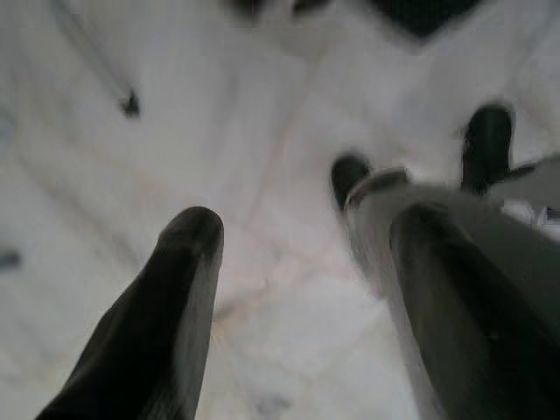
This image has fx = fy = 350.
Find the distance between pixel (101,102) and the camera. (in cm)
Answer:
53.1 cm.
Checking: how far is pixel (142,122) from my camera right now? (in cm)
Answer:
54.2 cm.
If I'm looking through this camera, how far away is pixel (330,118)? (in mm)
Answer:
539 mm.
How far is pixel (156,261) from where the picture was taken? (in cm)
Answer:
6.9 cm.
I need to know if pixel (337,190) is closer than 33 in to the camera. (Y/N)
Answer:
Y.
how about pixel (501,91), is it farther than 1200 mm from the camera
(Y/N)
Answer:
N.
